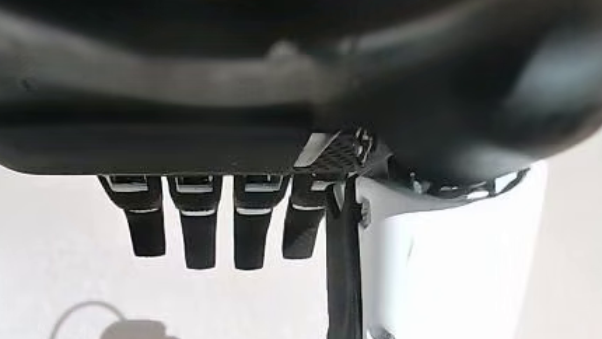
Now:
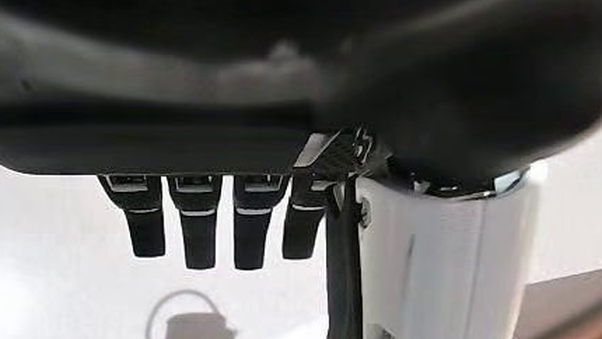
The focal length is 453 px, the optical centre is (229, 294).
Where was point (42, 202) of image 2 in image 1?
[8, 239]
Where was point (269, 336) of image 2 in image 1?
out of view
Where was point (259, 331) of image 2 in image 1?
out of view
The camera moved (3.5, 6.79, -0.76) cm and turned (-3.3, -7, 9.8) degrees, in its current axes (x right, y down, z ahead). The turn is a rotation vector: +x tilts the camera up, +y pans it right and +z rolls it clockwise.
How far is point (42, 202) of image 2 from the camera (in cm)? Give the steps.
Match in image 1: (8, 239)
Lens distortion: small
Without the rotation = (8, 239) rotated by (3.3, 7, -9.8) degrees = (64, 248)
Disparity in y = 248 − 202 = 46 px
Pixels from centre = 248 − 294 = -46 px
Depth = (focal length × move down − pixels from centre × move ahead) ÷ disparity = (453 × 6.79 − (-46) × (-0.76)) ÷ 46 = (3075.87 − 34.96) ÷ 46 = 3040.91 ÷ 46 = 66.1 cm
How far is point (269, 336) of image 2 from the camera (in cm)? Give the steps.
Match in image 1: out of view, so can't triangulate
Depth by eye ≈ 64.2 cm
